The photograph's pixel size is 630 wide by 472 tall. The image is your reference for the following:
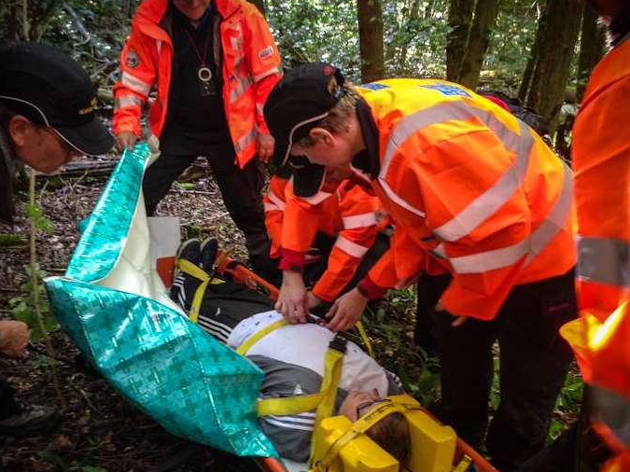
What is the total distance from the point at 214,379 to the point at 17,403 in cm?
111

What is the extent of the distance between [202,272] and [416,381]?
1460 mm

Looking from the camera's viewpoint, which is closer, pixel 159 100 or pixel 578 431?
pixel 578 431

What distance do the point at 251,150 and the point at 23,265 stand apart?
188 cm

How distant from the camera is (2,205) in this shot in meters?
1.84

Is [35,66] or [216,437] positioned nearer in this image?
[35,66]

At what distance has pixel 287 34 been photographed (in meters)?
6.72

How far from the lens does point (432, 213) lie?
1.66 meters

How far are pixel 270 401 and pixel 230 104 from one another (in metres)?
2.05

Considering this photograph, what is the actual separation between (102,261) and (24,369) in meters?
0.95

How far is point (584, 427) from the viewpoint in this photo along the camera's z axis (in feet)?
4.09

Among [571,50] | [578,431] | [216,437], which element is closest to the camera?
[578,431]

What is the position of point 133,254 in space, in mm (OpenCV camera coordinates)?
(-987, 99, 2976)

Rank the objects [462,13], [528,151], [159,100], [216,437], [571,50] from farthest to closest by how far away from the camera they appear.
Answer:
[571,50]
[462,13]
[159,100]
[216,437]
[528,151]

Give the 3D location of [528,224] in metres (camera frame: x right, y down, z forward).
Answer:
(0.67, -0.04, 1.71)

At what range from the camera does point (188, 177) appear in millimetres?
5831

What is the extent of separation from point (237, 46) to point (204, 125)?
0.58 metres

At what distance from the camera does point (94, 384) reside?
297 cm

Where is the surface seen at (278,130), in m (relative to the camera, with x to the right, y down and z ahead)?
(-0.13, -0.37, 1.89)

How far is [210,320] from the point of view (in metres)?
3.12

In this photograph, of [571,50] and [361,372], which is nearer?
[361,372]

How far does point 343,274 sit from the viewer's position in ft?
9.00

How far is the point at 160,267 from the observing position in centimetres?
340
